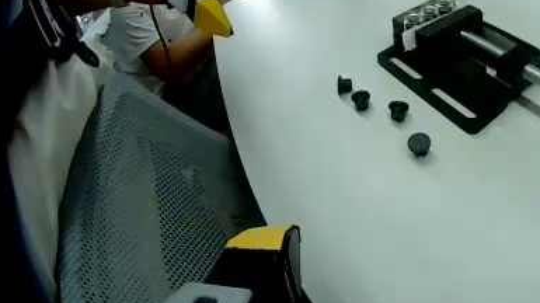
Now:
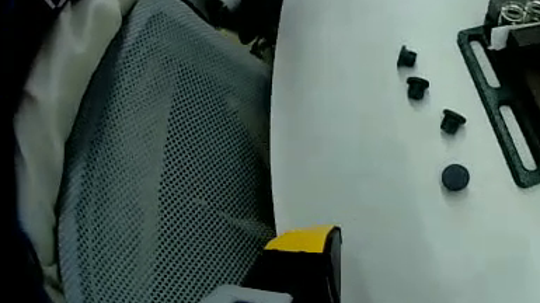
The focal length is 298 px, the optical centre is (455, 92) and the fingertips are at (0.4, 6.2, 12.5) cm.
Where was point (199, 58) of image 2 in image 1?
[169, 132]
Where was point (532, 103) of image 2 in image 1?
[453, 73]
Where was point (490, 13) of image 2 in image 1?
[395, 31]
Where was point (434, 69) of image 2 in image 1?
[368, 83]
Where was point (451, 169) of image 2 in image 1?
[414, 138]
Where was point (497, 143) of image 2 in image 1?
[438, 113]
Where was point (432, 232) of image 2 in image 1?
[413, 190]
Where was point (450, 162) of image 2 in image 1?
[411, 134]
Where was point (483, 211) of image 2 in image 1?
[448, 161]
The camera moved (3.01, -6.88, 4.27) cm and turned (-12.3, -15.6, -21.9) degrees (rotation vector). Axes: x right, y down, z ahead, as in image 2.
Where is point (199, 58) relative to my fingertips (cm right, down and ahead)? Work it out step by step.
In image 1: (169, 132)
Lens distortion: too large to triangulate
Depth ≈ 19.1 cm
Right of the camera ≈ -22.8 cm
Down from the camera ≈ -3.1 cm
From the fingertips = (right, down, depth) − fingertips = (-22.8, -3.1, 19.1) − (0.4, 6.2, 12.5) = (-23.2, -9.3, 6.6) cm
Between the fingers? no
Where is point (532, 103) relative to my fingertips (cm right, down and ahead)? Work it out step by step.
In image 1: (453, 73)
Lens distortion: small
Corrected for the turn = (453, 73) rotated by (12.3, 15.6, 21.9) degrees = (557, 23)
Parallax in y = 23 − 103 = -80 px
Pixels from centre = 23 − 92 = -69 px
Depth = (focal length × move down − pixels from centre × move ahead) / parallax = (298 × (-6.88) − (-69) × 4.27) / (-80) = (-2050.24 − (-294.63)) / (-80) = -1755.61 / (-80) = 21.9 cm
Right of the camera = (x − centre x) × depth / focal length = (532 − 455) × 21.9 / 298 = 5.7 cm
Down from the camera = (y − centre y) × depth / focal length = (103 − 92) × 21.9 / 298 = 0.8 cm
From the fingertips = (right, down, depth) − fingertips = (5.7, 0.8, 21.9) − (0.4, 6.2, 12.5) = (5.3, -5.4, 9.4) cm
Between the fingers? no
